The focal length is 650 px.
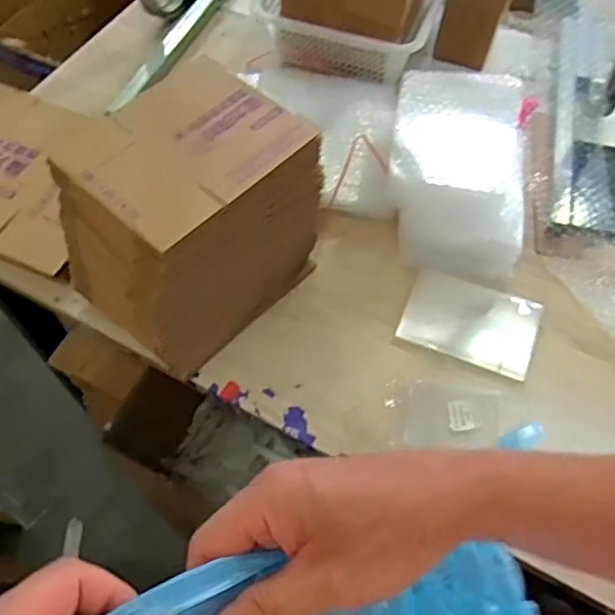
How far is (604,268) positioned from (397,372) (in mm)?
321

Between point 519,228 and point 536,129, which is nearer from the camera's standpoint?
point 519,228

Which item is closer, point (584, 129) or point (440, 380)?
point (440, 380)

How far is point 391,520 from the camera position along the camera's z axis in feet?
0.94

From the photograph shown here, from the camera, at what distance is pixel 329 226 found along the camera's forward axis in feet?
2.88

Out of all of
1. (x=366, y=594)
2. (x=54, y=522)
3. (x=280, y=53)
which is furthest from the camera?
(x=54, y=522)

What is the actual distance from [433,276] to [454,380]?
138 millimetres

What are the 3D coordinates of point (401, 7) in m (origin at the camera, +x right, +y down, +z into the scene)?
(0.132, -0.418, 0.902)

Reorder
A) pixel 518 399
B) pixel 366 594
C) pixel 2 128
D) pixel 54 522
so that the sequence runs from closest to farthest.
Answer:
pixel 366 594
pixel 518 399
pixel 2 128
pixel 54 522

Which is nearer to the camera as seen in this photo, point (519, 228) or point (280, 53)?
point (519, 228)

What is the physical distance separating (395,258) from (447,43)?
1.345 feet

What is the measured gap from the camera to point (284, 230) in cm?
72.8

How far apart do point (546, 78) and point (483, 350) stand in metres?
0.50

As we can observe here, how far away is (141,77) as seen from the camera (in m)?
1.01

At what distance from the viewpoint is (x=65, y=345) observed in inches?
45.53

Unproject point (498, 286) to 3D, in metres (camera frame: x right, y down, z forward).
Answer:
(0.257, -0.028, 0.879)

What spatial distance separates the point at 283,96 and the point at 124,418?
20.32 inches

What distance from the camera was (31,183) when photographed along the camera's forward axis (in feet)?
2.88

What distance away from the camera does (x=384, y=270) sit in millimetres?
836

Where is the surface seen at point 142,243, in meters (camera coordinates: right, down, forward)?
(-0.161, -0.062, 0.639)

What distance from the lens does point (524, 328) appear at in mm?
807

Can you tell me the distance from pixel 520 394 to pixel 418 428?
13.2cm

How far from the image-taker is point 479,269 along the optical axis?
813 mm
